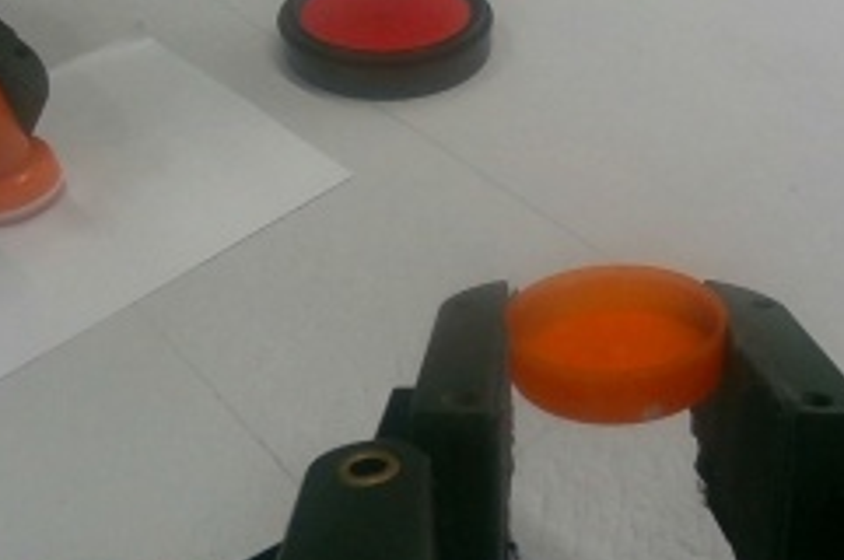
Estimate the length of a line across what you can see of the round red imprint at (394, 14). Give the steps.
Actual span ≈ 5.3 cm
Opposite edges: (302, 14), (467, 14)
Span in the image = 467 − 302 = 165 px
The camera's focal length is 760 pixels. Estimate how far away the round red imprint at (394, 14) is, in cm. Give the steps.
Distance = focal length × actual span ÷ span in the image = 760 × 5.3 ÷ 165 = 24.4 cm
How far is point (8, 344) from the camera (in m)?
0.166
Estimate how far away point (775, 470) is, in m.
0.073
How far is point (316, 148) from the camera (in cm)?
21.7
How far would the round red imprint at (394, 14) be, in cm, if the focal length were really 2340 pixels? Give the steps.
Distance = focal length × actual span ÷ span in the image = 2340 × 5.3 ÷ 165 = 75.2 cm
